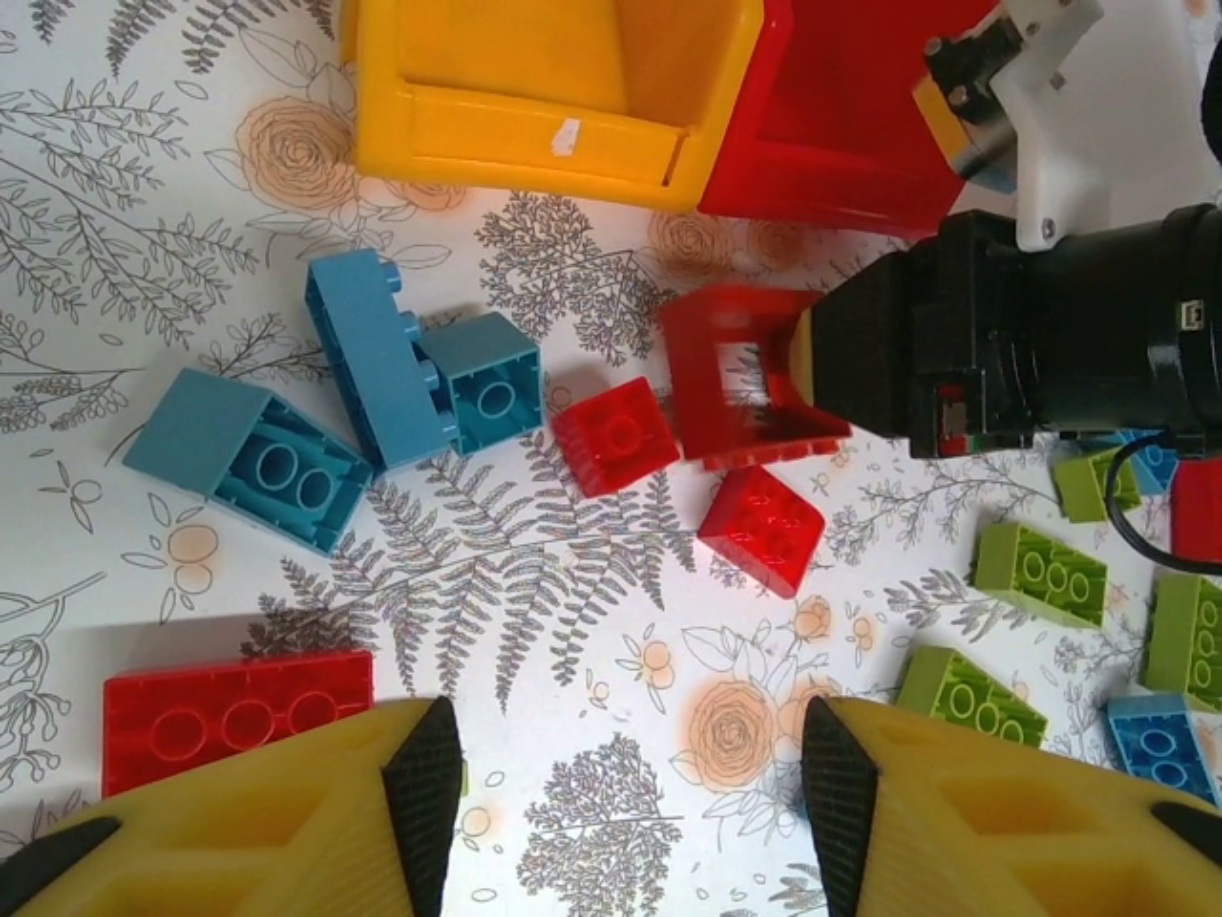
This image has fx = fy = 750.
Of the two, the yellow bin at (592, 138) and the blue lego at (222, 440), which is closest to the camera?
=> The blue lego
How wide is the blue lego at (222, 440) from the gripper's point of view?
=> Approximately 3.1 centimeters
Depth of the red lego at (176, 721) from the viewer?
=> Approximately 18.7 centimeters
